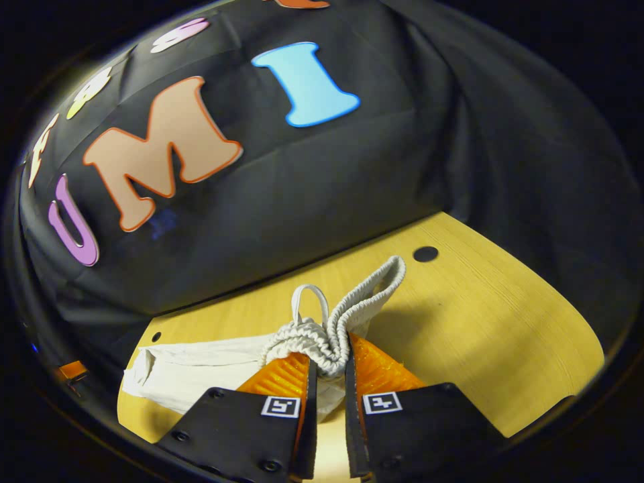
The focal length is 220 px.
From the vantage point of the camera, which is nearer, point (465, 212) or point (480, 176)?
point (480, 176)

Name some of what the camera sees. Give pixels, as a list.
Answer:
- elastic waistband [332,335]
- waist [374,297]

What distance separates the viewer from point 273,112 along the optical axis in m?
0.367

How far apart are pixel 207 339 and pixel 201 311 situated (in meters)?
0.152

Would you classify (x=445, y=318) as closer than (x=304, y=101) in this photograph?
Yes

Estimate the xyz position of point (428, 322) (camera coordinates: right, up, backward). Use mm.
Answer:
(162, -139, -276)

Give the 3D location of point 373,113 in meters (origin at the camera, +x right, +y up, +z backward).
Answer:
(0.114, 0.333, -0.397)

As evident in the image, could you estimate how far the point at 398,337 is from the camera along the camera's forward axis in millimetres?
277

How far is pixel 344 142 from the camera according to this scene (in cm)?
43.2

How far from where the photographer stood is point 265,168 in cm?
43.6

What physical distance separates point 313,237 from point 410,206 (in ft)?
0.906

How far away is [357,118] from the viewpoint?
1.322 feet

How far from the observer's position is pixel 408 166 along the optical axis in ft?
1.589

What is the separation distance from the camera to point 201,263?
1.662 ft

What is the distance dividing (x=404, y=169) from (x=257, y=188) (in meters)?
0.358

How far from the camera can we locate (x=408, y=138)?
0.444 m

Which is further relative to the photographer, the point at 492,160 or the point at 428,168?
the point at 428,168

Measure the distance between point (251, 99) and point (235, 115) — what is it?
0.052 metres
